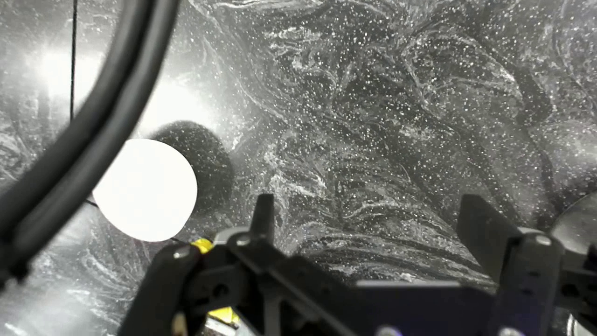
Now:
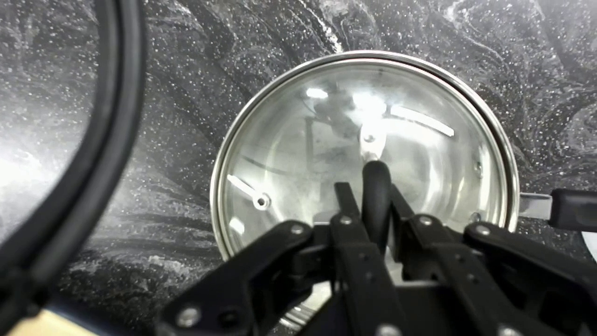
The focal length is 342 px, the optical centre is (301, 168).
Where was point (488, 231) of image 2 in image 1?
on the gripper
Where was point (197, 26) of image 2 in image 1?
[517, 93]
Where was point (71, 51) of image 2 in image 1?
[381, 98]
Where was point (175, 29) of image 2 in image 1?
[492, 93]
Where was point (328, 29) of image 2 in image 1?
out of view
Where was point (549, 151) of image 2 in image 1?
out of view
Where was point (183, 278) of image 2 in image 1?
hidden
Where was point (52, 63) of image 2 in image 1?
[360, 106]
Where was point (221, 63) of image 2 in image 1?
[529, 130]
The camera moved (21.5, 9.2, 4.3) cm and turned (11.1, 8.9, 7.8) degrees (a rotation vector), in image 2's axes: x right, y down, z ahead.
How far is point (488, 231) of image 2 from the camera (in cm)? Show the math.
Match in image 1: it moves with the camera, so can't triangulate
Estimated depth: about 11.8 cm
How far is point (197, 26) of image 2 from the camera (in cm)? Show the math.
Match in image 1: (517, 93)
Lens distortion: small
Corrected for the turn = (517, 93) rotated by (-11.1, -8.9, -7.8) degrees = (438, 141)
Shift in x = 438 - 197 = 241 px
Pixels from centre = 438 - 301 = 137 px
Depth = (focal length * move right - pixels from centre * move ahead) / shift = (342 * 21.5 - 137 * 4.3) / 241 = (7353 - 589.1) / 241 = 6763.9 / 241 = 28.1 cm
